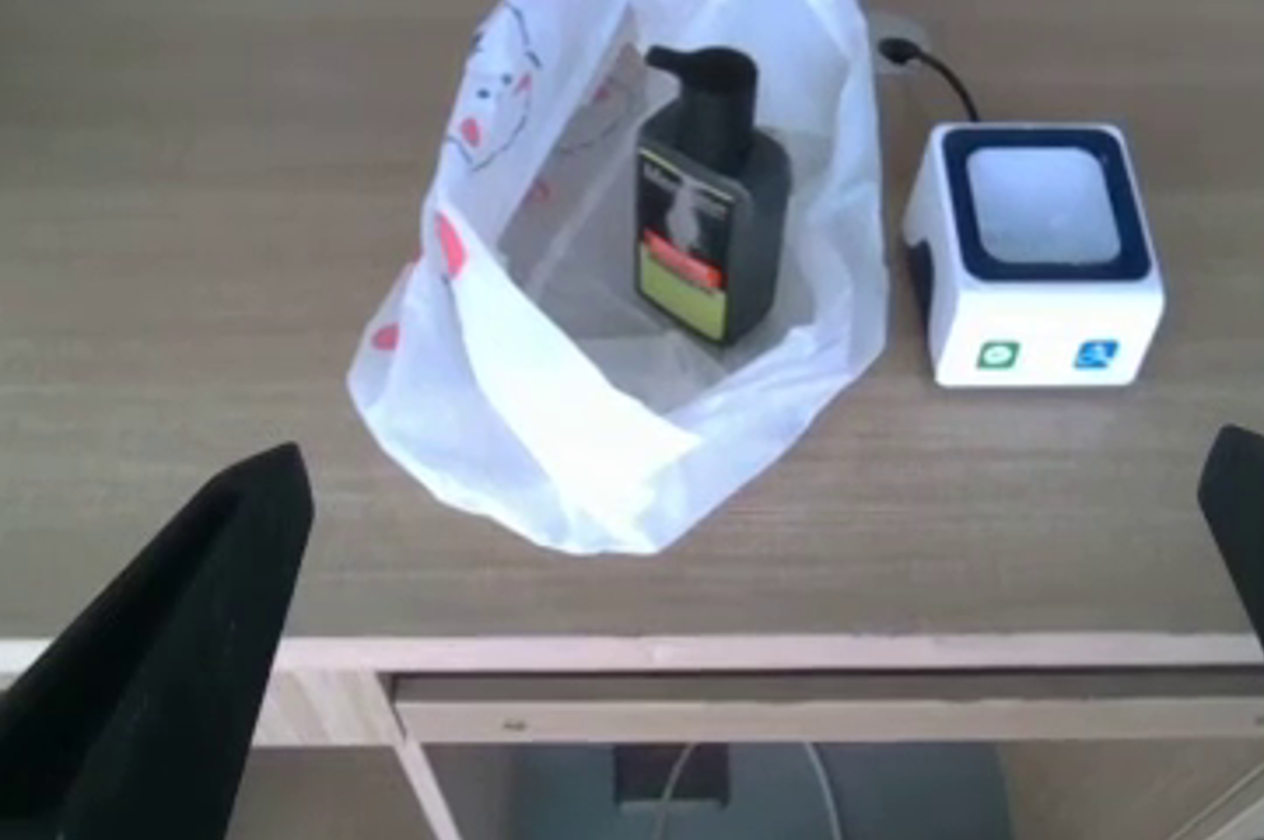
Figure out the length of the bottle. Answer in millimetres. 128 mm.
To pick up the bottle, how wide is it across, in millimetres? 63 mm.
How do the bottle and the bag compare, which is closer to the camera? The bag.
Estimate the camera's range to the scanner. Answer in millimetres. 479 mm.
